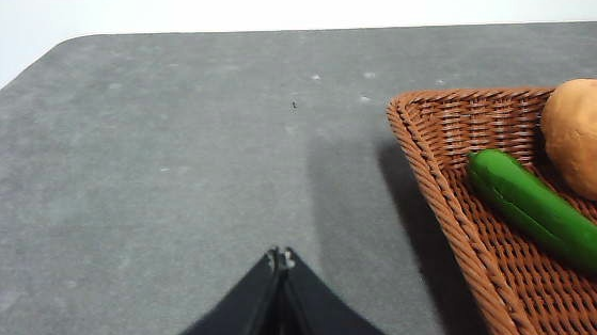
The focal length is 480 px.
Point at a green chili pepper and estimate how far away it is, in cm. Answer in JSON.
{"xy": [501, 180], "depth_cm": 31.9}
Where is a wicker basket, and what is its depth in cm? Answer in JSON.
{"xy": [546, 312], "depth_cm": 25.8}
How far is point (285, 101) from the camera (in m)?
0.524
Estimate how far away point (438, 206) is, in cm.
25.7
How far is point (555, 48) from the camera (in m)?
0.651
